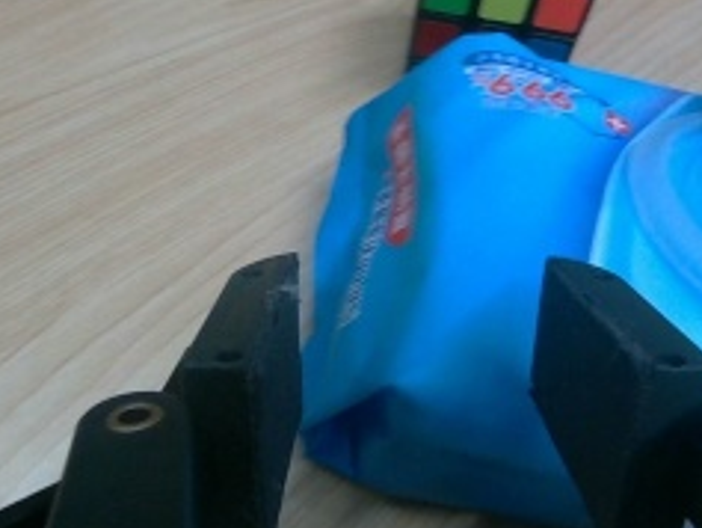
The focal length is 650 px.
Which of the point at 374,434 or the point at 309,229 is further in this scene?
the point at 309,229

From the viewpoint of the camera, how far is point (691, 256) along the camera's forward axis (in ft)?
0.487

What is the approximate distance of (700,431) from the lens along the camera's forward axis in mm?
72

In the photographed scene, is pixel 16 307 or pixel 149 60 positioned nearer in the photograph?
pixel 16 307

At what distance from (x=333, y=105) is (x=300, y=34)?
0.045 m

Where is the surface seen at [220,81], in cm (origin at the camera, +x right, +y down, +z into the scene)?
(-5.0, -7.0, 25.0)

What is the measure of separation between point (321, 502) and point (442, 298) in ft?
0.216

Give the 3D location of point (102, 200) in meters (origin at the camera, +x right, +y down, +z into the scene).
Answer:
(-0.082, -0.021, 0.214)

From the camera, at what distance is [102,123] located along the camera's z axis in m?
0.234

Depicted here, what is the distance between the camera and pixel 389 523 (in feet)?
0.521

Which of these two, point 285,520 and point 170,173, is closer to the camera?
point 285,520

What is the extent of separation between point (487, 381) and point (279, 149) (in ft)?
0.442

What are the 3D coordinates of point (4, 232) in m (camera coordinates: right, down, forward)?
(-0.109, -0.010, 0.205)

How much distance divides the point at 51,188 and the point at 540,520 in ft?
0.593

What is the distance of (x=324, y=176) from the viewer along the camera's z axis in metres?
0.225

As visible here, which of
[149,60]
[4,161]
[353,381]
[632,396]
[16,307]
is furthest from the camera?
[149,60]

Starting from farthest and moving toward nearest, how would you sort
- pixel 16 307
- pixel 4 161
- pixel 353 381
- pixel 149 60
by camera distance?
1. pixel 149 60
2. pixel 4 161
3. pixel 16 307
4. pixel 353 381

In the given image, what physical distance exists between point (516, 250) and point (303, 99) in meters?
0.134

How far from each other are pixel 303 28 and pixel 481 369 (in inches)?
7.66

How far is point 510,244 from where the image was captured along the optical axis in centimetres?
14.0

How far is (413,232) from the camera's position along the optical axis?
154 mm

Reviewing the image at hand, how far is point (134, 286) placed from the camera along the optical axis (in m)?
0.196

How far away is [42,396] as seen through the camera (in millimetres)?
175
